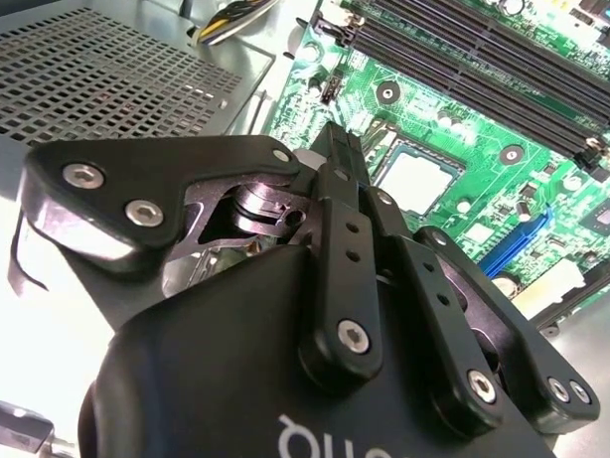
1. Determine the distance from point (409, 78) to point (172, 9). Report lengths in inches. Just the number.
4.9
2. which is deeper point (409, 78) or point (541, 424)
point (409, 78)
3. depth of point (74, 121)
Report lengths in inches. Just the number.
4.4
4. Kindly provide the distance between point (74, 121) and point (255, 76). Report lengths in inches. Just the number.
3.7
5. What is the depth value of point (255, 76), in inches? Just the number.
7.3
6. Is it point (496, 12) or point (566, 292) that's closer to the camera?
point (496, 12)
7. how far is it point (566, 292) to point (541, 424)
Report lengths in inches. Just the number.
8.0
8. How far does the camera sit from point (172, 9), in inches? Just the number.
7.7
